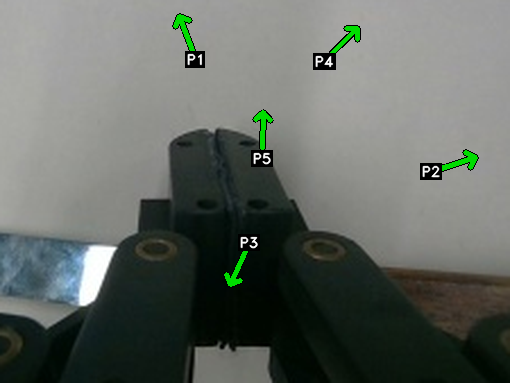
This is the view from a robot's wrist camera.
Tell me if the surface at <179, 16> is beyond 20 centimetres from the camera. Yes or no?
No

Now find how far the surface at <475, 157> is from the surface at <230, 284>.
The distance is about 5.8 centimetres.

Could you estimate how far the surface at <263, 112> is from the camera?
Estimated at 11.2 centimetres.

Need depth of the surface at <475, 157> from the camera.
I'd say 10.7 centimetres.

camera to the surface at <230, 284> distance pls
Depth: 8.5 centimetres.

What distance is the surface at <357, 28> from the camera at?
11.3 centimetres or so.

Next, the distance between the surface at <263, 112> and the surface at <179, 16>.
~3.2 centimetres

